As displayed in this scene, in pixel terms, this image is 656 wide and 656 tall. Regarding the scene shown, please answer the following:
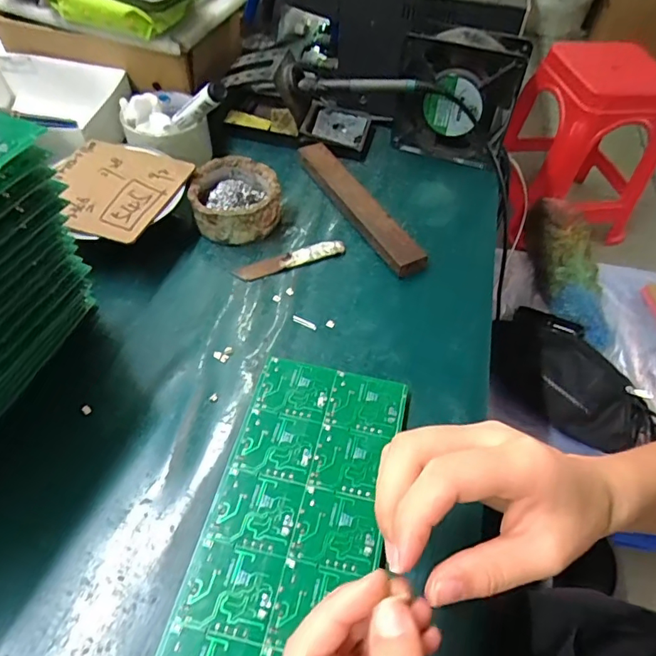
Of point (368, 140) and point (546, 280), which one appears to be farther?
point (546, 280)

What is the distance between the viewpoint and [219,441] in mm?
344

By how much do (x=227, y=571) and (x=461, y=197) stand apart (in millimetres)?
438

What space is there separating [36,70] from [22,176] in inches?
15.62

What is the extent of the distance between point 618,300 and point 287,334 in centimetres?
80.8

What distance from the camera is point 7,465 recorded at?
32.6 cm

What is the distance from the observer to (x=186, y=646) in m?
0.260

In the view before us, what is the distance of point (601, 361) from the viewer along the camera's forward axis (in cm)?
70.6

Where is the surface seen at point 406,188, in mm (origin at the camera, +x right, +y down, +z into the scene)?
(87, -154, 552)

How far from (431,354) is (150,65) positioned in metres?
0.429

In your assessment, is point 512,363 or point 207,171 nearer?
point 207,171

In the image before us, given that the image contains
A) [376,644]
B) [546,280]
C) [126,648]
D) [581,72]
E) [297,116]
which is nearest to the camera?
[376,644]

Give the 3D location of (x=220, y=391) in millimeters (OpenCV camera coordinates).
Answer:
(-79, 47, 368)

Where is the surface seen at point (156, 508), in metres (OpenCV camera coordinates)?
(-0.108, 0.114, 0.313)

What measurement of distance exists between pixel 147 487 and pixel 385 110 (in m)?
0.487

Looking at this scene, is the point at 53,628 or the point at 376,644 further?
the point at 53,628

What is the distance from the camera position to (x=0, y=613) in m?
0.275

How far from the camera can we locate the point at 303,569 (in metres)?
0.284

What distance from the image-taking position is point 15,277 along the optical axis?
12.03 inches

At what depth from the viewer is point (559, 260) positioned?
0.951 metres

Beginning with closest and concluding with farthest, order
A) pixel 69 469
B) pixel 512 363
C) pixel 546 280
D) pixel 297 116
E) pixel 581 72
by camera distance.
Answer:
pixel 69 469, pixel 297 116, pixel 512 363, pixel 546 280, pixel 581 72

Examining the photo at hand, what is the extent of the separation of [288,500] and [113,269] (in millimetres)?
264

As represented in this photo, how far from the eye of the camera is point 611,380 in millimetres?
690
